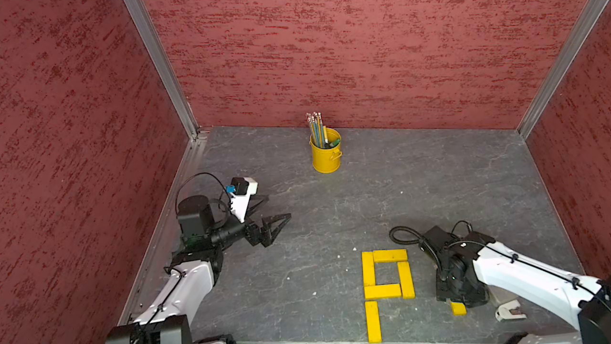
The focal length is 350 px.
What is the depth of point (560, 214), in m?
1.071
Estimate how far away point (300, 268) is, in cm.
91.4
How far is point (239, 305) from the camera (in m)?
0.855
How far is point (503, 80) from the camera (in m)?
1.103
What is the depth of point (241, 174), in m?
1.114
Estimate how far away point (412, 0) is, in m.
0.900
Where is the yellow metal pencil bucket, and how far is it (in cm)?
(325, 160), 105.9 cm
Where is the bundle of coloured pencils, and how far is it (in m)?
(317, 130), 1.039 m
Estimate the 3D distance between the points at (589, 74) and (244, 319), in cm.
111.3
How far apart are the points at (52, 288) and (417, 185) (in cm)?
92.1
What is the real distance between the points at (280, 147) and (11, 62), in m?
0.707
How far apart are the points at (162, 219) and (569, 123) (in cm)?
126.3
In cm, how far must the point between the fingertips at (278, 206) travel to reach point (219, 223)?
14.3
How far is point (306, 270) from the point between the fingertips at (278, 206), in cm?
20.7
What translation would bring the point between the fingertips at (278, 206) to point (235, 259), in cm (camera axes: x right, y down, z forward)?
-13.3, 15.4, 9.7
